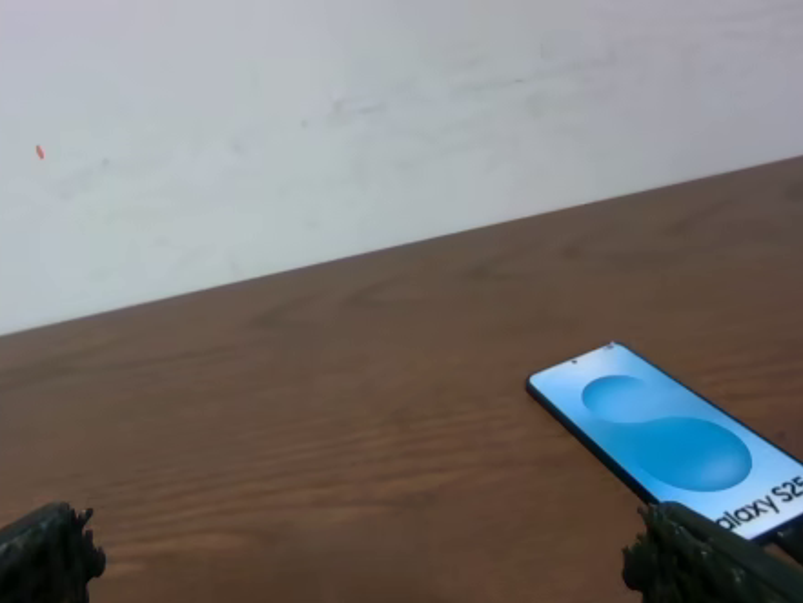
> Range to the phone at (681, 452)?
30.8 centimeters.
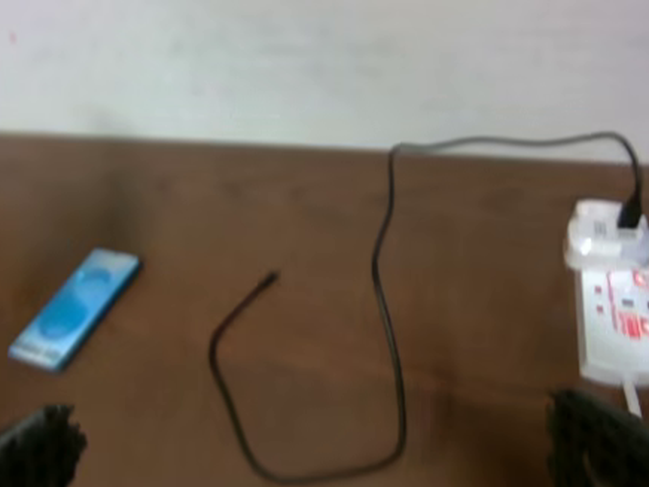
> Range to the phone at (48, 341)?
50.7 centimeters.
